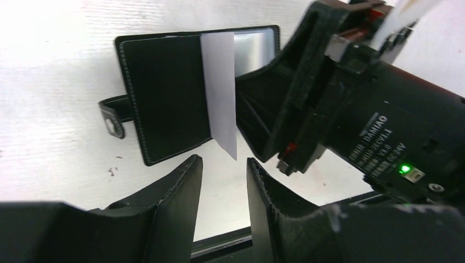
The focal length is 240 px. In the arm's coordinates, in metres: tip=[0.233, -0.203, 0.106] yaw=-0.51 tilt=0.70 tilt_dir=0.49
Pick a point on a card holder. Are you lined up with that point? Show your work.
Card holder: at (163, 103)
Spot straight below the gripper: (190, 128)
Error right in the picture ≈ -0.023 m
Error up in the picture ≈ 0.026 m
Picture right, in the arm's axes = (cos(yaw), sin(yaw)) = (cos(-0.51), sin(-0.51)) = (0.873, -0.488)
Picture up, in the arm's axes = (-sin(yaw), cos(yaw)) = (0.488, 0.873)
Move = error right × picture right + error up × picture up = -0.023 × (0.873, -0.488) + 0.026 × (0.488, 0.873) = (-0.007, 0.034) m
New position = tip + move = (0.233, -0.203) + (-0.007, 0.034) = (0.226, -0.169) m
Length of the move = √((-0.007)² + 0.034²) = 0.035 m
Lined up (within 0.02 m)? 0.035 ≥ 0.02, so no
